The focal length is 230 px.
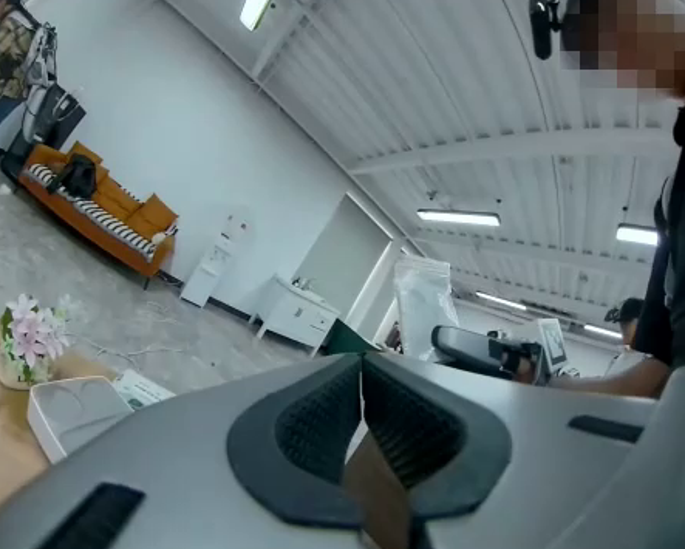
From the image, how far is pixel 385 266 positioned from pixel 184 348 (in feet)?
12.758

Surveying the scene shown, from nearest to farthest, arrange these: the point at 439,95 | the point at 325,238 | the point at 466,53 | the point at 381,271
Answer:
the point at 466,53 → the point at 439,95 → the point at 325,238 → the point at 381,271

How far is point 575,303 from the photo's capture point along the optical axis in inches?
129.02

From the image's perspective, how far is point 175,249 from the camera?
8.706 feet

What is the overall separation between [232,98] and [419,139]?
2.546 m

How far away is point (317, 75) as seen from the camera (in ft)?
7.061

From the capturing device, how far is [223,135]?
101.56 inches

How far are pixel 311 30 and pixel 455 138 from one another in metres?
1.890

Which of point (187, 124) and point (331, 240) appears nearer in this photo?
point (187, 124)

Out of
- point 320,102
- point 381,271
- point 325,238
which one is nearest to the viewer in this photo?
point 320,102

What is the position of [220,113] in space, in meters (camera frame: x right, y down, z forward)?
(-1.658, -2.054, 2.462)

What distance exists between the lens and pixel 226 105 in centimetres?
246.6

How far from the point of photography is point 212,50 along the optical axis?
2.068 m

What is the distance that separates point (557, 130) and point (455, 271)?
425.4 cm

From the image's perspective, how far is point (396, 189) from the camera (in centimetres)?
369.4

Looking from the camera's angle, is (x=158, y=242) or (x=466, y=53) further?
(x=158, y=242)

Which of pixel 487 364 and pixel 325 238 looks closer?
pixel 487 364

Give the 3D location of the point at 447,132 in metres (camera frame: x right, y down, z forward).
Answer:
(1.101, -1.487, 2.024)

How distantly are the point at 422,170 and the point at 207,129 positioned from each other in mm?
2929

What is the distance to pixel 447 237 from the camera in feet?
13.365

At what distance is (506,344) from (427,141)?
108.82 inches

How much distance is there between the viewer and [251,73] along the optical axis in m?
2.345

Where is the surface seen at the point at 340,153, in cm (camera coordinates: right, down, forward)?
(-4.6, -191.5, 340.0)
